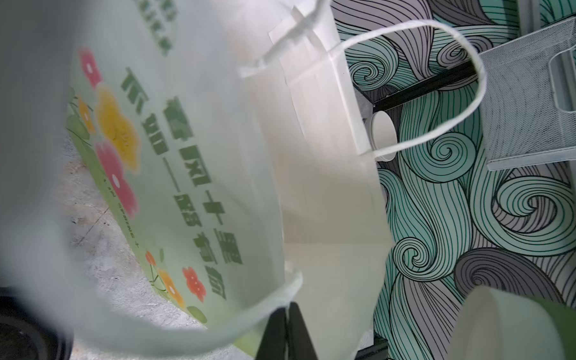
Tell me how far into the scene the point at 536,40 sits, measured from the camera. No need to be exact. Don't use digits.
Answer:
forty-nine centimetres
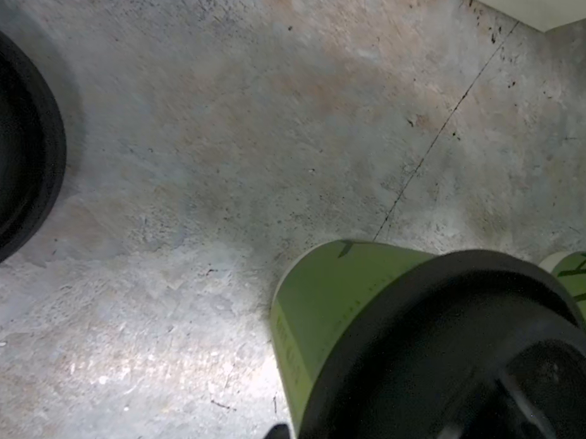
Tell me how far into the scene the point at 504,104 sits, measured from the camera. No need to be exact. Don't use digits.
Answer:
twenty-one centimetres
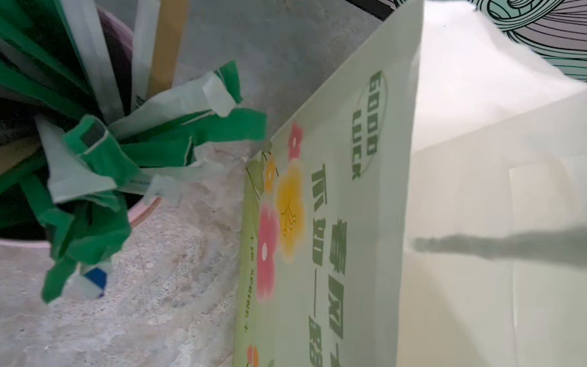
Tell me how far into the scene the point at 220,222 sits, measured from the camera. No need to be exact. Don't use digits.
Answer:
thirty-three centimetres
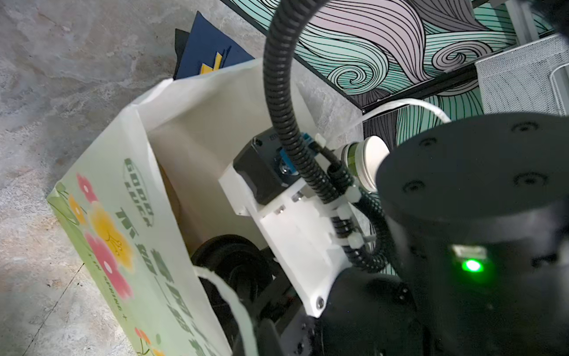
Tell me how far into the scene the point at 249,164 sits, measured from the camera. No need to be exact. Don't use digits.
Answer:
sixteen centimetres
